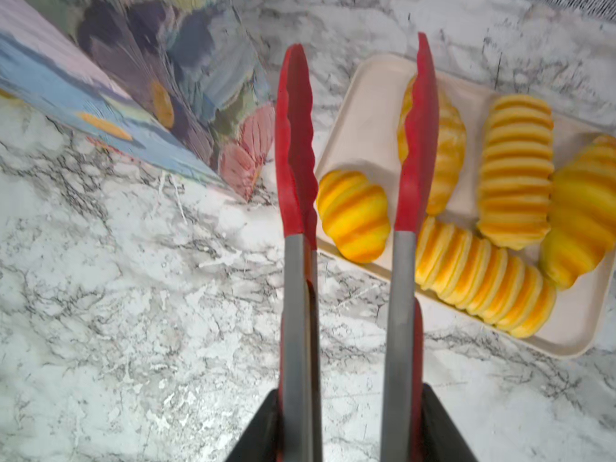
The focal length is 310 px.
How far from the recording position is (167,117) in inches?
8.11

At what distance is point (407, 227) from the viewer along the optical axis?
0.291 feet

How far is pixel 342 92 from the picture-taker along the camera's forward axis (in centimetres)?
35.4

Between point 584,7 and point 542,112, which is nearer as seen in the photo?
point 542,112

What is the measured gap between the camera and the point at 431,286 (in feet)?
0.88

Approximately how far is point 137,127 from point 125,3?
0.09m

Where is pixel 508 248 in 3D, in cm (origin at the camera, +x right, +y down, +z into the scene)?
(20.6, 1.6, 28.8)

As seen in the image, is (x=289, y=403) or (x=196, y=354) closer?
(x=289, y=403)

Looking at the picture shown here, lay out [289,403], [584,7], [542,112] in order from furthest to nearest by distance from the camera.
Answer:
[584,7] → [542,112] → [289,403]

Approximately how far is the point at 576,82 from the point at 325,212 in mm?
315

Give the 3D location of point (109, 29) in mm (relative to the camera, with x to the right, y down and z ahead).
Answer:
(-92, -88, 158)

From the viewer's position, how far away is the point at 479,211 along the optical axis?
0.934 ft

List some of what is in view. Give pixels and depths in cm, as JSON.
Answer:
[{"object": "bread", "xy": [514, 171], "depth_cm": 26.3}]

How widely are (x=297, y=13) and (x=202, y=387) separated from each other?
16.22 inches

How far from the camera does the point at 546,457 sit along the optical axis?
0.832 feet

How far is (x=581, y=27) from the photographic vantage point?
0.32 m

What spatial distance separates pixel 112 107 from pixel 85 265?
22.6 cm

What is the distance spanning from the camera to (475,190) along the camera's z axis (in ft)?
1.00
